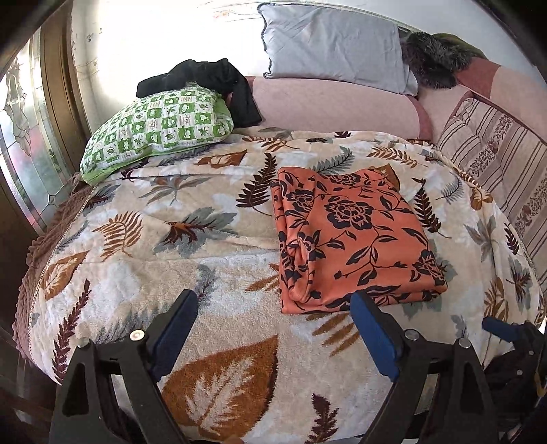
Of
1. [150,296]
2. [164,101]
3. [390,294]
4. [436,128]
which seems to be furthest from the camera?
[436,128]

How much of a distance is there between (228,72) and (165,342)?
0.757 meters

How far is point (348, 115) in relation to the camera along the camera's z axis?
1.951ft

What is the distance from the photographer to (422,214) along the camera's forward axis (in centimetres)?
37.1

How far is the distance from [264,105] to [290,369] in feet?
2.267

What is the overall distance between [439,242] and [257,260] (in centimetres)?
34.7

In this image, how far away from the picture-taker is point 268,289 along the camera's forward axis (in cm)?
26.5

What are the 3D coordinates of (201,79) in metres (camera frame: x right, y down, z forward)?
(-0.240, -0.527, 0.534)

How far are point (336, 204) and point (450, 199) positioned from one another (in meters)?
0.387

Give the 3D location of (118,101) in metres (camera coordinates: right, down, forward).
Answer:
(-0.830, -0.719, 0.726)

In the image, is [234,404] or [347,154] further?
[347,154]

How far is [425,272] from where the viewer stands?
0.216m

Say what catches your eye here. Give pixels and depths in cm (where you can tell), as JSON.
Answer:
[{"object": "green checked pillow", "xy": [161, 129], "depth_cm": 46.1}, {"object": "black garment", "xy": [209, 82], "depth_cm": 54.6}, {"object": "grey pillow", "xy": [335, 58]}, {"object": "striped cushion", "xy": [495, 164]}, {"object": "pink bolster", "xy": [335, 106], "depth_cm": 58.7}, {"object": "leaf-pattern blanket", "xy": [177, 246], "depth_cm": 32.1}]

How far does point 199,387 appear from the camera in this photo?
0.592 ft

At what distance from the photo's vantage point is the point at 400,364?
5.6 cm

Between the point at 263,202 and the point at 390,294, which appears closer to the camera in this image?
the point at 390,294

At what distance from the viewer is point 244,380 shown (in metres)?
0.187

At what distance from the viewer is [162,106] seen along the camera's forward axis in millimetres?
455
